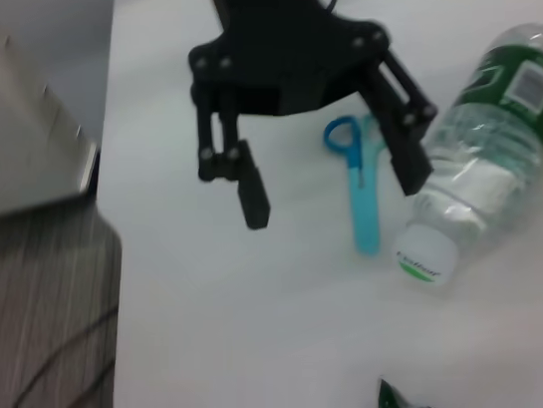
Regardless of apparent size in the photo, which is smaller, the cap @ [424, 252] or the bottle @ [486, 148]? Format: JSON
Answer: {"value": "cap"}
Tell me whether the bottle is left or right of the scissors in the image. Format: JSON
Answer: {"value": "right"}
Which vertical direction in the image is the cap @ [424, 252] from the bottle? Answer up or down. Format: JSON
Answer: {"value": "down"}
